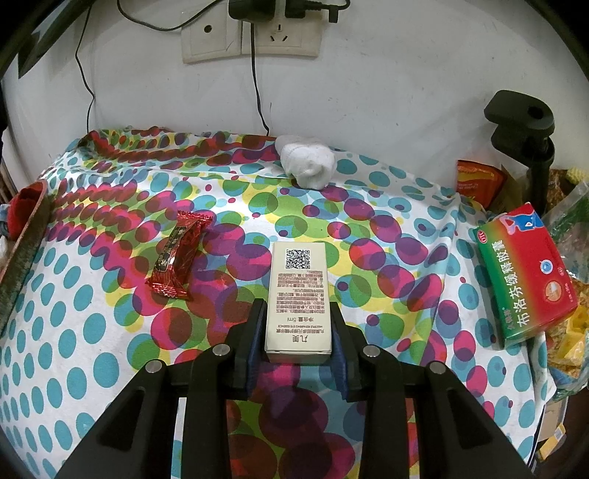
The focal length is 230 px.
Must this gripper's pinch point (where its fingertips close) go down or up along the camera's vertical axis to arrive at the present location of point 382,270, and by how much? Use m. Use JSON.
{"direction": "up", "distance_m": 0.022}

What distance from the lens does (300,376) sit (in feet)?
0.35

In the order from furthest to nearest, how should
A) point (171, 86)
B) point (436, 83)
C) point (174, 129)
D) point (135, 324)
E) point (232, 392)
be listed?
point (174, 129) > point (171, 86) > point (436, 83) > point (135, 324) > point (232, 392)

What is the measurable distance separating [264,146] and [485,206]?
0.30 meters

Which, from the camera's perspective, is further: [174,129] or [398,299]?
[174,129]

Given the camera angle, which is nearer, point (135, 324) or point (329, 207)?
point (135, 324)

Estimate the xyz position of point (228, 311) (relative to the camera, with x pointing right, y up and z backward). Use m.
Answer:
(-0.040, -0.037, -0.129)

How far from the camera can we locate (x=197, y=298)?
132 millimetres

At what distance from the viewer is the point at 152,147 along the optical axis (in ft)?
0.88

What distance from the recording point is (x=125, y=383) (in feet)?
0.29

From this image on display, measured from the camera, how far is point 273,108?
9.08 inches

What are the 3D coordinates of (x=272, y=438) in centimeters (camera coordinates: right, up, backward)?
(-1.0, -9.4, -8.4)

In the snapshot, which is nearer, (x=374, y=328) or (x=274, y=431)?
(x=274, y=431)

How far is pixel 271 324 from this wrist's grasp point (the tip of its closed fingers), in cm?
3.6

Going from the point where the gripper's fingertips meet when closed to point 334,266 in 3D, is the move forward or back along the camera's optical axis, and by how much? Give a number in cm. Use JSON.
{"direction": "forward", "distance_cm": 2.4}

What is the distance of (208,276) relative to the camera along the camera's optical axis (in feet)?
0.47

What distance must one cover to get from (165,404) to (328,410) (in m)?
0.08

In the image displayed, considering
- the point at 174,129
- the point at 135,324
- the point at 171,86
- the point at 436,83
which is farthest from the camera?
the point at 174,129

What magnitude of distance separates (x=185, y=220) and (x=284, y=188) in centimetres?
9.0

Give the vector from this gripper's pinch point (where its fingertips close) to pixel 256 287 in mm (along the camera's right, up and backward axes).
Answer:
(-25, 13, -11)

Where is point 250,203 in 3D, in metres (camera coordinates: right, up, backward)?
(-0.037, 0.040, -0.189)

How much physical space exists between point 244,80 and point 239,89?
14 millimetres

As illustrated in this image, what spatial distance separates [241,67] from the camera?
0.637ft

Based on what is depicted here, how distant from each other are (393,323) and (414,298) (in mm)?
21

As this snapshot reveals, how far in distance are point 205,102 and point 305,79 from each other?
0.14 metres

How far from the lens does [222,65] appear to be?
19.4 centimetres

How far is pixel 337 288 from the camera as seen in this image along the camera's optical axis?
142mm
